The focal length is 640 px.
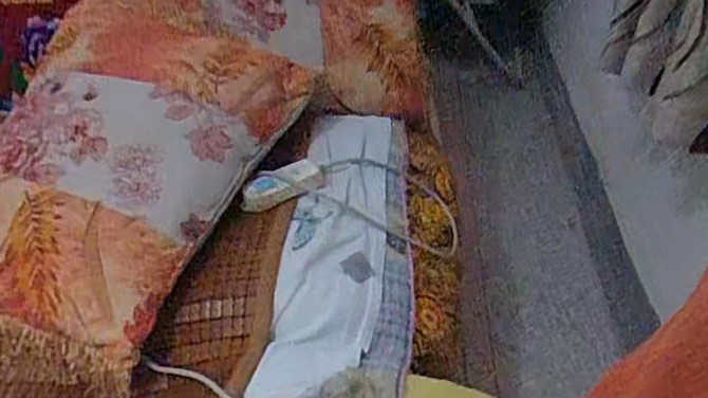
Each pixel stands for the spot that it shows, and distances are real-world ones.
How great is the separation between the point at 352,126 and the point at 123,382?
57.8 centimetres

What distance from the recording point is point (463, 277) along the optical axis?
104.4 cm

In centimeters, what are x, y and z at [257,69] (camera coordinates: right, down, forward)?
(-15.9, -21.2, 104.5)

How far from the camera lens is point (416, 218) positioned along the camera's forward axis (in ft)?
3.440

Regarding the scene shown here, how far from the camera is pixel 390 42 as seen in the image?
3.965ft

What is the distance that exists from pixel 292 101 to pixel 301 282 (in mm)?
310

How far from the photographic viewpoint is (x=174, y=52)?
1059 mm

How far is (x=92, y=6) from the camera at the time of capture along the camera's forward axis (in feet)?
3.617

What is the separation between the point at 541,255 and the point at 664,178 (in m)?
0.264

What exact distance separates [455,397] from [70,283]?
518 mm

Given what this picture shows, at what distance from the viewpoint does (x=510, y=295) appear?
109.7 cm

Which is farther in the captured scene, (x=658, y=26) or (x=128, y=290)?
(x=658, y=26)

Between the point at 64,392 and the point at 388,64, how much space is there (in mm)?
757

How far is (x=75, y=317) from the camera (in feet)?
2.700

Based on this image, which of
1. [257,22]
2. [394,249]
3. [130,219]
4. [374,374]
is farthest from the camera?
[257,22]

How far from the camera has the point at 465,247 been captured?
107.5 cm

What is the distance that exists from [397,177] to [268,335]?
14.32 inches

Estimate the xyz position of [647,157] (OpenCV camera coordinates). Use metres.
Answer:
(0.446, -0.063, 0.969)

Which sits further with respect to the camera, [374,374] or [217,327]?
[217,327]

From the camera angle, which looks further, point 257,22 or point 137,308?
point 257,22

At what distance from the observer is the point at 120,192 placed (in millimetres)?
878

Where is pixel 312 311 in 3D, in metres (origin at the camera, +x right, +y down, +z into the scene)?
(-0.056, 0.150, 0.851)

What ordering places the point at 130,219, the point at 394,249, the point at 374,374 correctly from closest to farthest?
1. the point at 374,374
2. the point at 130,219
3. the point at 394,249
